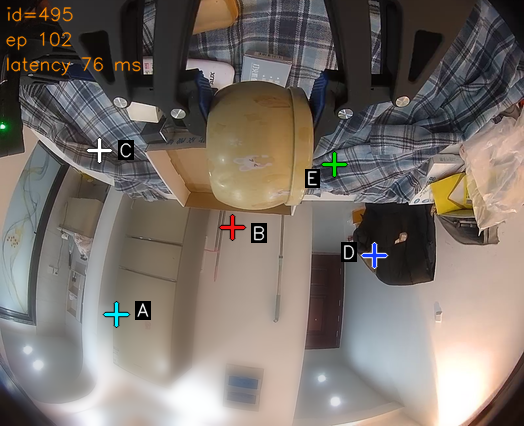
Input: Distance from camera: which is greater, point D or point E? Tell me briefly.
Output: Farther: point D
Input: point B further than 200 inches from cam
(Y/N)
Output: N
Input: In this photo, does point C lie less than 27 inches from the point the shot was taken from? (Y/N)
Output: Y
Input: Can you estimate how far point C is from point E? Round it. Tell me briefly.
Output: Around 18 inches, point to point.
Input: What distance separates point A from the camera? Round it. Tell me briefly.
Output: Looks like 40 inches.
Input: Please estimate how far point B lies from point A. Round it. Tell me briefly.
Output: Looks like 49 inches.
